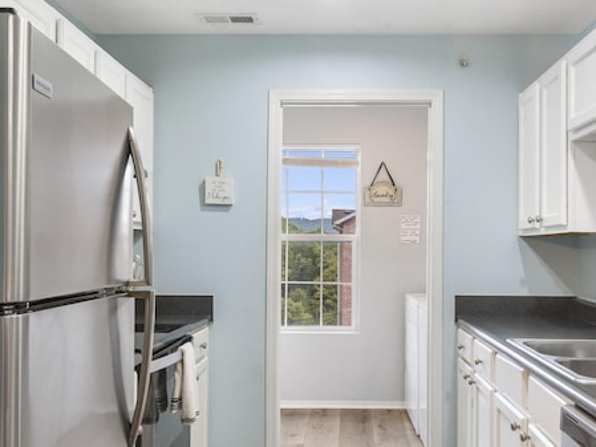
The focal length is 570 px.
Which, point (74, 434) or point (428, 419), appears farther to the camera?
point (428, 419)

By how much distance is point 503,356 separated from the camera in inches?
84.4

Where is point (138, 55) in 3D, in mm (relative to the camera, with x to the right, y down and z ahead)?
(-869, -922, 3216)

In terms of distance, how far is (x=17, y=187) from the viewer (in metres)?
0.99

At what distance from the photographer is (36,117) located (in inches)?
41.1

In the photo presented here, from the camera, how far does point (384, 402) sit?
14.6 feet

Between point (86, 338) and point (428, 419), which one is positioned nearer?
point (86, 338)

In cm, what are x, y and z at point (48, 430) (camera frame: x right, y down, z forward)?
(-46, 39, 108)

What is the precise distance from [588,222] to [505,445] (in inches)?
39.3

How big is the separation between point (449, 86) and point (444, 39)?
0.26m

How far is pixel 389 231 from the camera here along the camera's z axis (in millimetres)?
4541

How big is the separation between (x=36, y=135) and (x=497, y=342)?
5.90 ft

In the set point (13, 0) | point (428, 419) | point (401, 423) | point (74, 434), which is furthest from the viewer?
point (401, 423)

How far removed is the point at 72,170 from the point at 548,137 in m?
2.19

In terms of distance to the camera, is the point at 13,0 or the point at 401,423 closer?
the point at 13,0

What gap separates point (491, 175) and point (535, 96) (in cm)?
48

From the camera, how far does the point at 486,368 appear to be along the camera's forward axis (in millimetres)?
2382

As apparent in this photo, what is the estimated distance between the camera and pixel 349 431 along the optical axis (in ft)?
12.7

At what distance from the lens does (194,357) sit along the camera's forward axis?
2.55m

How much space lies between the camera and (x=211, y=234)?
312cm

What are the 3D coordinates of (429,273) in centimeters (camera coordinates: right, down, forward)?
(72, 28, 306)

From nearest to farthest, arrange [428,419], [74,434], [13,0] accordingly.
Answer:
1. [74,434]
2. [13,0]
3. [428,419]

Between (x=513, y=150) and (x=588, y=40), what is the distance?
0.91 metres
